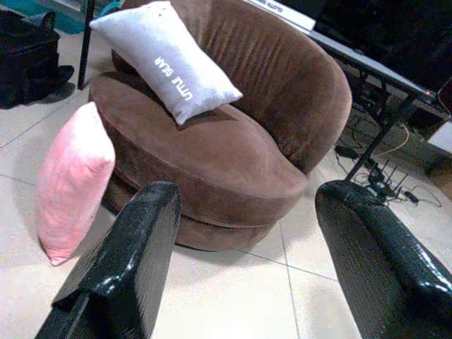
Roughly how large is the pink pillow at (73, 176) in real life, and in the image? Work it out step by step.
Actual span ≈ 38.5 cm
Edges: (45, 250), (98, 113)
Apparent span = √((98 - 45)² + (250 - 113)²) = 147 px
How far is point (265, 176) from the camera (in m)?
0.824
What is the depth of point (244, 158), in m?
0.822
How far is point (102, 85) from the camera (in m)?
0.876
